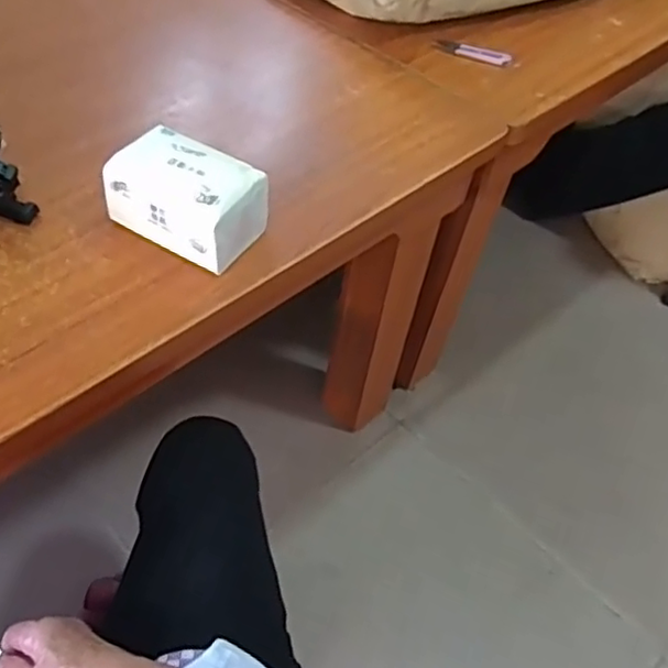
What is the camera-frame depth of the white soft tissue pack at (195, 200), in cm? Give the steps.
Edges: (110, 158), (262, 234)
Actual size parallel to the image plane ≈ 16.2 cm
Size in pixels = √((262 - 110)² + (234 - 158)²) = 170 px
Focal length ≈ 690 px
Distance from the camera = focal length × actual size / size in pixels = 690 × 16.2 / 170 = 65.8 cm
